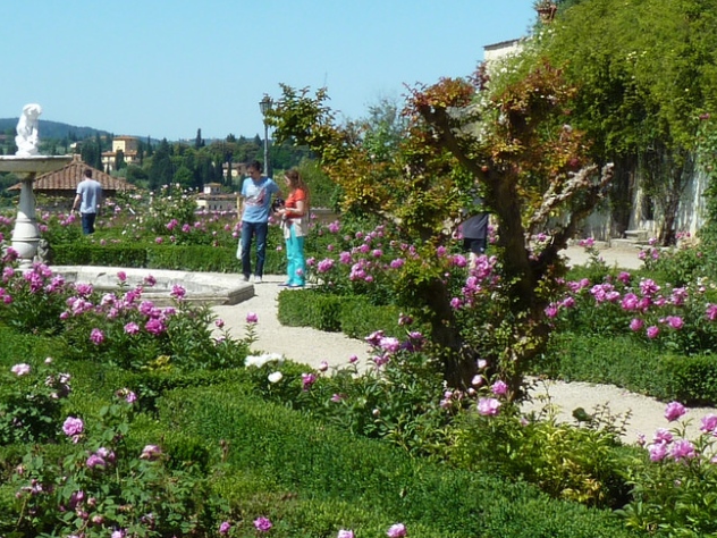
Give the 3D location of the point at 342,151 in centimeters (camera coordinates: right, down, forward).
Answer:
(-9, -61, 847)

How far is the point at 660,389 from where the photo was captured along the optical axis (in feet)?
36.1

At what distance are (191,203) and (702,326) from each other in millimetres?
12993

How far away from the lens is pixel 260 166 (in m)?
21.1

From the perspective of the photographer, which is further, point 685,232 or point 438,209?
point 685,232

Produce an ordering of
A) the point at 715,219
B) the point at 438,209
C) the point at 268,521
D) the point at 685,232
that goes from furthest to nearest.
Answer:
the point at 685,232, the point at 715,219, the point at 438,209, the point at 268,521

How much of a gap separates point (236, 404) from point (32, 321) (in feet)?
12.9

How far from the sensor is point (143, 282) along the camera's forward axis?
17036 millimetres

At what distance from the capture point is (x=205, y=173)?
50.8 metres

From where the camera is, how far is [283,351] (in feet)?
43.5

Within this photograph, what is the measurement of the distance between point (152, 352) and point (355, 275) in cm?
417

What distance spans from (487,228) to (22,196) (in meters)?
5.39

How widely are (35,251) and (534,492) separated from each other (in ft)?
38.7

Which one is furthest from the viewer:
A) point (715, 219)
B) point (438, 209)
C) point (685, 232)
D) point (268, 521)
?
point (685, 232)

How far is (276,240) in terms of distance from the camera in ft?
72.7

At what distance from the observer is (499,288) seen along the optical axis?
8451 mm

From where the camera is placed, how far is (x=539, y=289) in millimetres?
8449

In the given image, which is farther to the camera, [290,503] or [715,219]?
[715,219]

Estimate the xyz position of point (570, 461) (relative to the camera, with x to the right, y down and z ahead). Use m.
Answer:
(0.92, 0.84, 7.22)

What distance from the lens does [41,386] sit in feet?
28.5

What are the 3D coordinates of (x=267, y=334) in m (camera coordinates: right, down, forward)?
(-0.81, 0.58, 14.55)

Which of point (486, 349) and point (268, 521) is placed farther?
point (486, 349)

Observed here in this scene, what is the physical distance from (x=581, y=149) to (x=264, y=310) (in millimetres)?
8301
